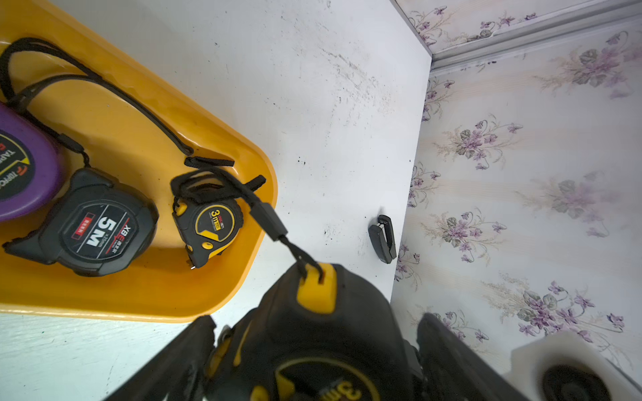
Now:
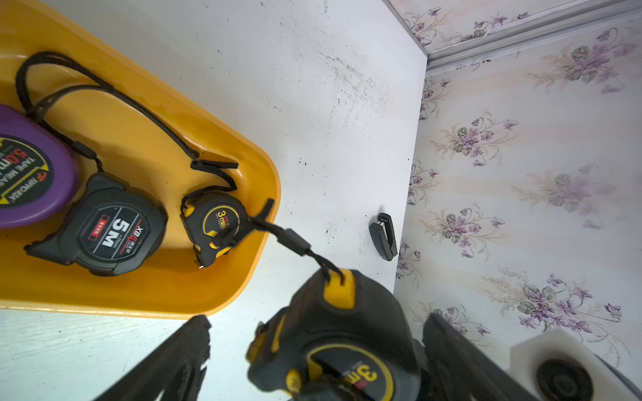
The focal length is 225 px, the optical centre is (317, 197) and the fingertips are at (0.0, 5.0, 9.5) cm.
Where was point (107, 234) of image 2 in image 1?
[92, 232]
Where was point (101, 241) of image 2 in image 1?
[85, 240]
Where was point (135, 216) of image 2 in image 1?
[123, 215]
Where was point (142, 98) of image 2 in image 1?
[134, 90]
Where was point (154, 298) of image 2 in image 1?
[142, 300]
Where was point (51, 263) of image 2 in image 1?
[31, 262]
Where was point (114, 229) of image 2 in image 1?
[100, 228]
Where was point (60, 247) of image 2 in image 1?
[41, 245]
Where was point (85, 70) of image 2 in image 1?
[72, 59]
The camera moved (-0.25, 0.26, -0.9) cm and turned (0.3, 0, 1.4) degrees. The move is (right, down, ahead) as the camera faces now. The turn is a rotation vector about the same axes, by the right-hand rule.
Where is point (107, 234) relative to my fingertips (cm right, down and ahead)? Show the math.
In image 1: (92, 232)
Lens distortion: small
Corrected for the turn = (92, 232) rotated by (-0.3, 0, -1.4) degrees = (93, 239)
Disparity in x = 93 - 107 = -14 px
Pixels from centre = 93 - 317 = -224 px
Depth = (focal length · move right - pixels from centre · move ahead) / disparity = (225 · (-0.25) - (-224) · (-0.9)) / (-14) = (-56.25 - 201.6) / (-14) = -257.85 / (-14) = 18.4 cm
Right of the camera ≈ -17.1 cm
Down from the camera ≈ 2.8 cm
From the fingertips = (right, down, depth) - fingertips = (-17.1, 2.8, 18.4) - (0.0, 5.0, 9.5) = (-17.1, -2.2, 8.9) cm
Between the fingers? no
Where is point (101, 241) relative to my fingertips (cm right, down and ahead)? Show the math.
In image 1: (85, 240)
Lens distortion: small
Corrected for the turn = (85, 240) rotated by (-0.3, 0, -1.4) degrees = (86, 247)
Disparity in x = 86 - 101 = -15 px
Pixels from centre = 86 - 317 = -231 px
Depth = (focal length · move right - pixels from centre · move ahead) / disparity = (225 · (-0.25) - (-231) · (-0.9)) / (-15) = (-56.25 - 207.9) / (-15) = -264.15 / (-15) = 17.6 cm
Right of the camera ≈ -16.9 cm
Down from the camera ≈ 3.2 cm
From the fingertips = (right, down, depth) - fingertips = (-16.9, 3.2, 17.6) - (0.0, 5.0, 9.5) = (-16.9, -1.8, 8.1) cm
Between the fingers? no
